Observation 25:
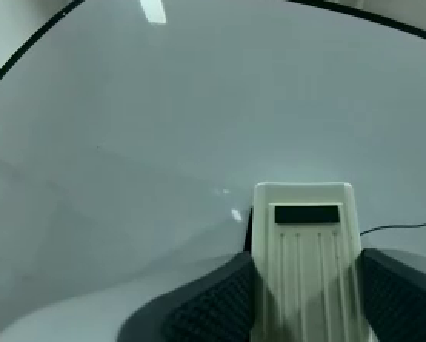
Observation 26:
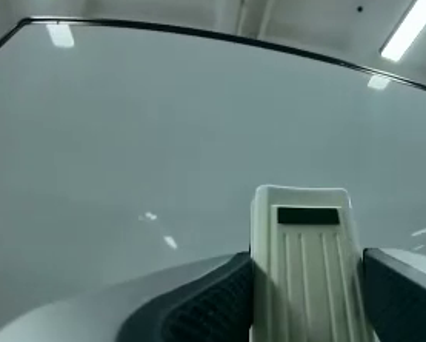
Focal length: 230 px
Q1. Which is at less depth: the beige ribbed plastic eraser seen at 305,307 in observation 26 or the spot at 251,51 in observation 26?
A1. beige ribbed plastic eraser seen at 305,307 in observation 26

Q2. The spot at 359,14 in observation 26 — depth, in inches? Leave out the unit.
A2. 70.2

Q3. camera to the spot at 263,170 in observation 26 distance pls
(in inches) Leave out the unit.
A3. 9.9

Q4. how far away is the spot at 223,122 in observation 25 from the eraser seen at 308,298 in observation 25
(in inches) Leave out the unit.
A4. 5.2

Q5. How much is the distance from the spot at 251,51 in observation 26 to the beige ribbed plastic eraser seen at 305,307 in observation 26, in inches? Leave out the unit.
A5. 15.4

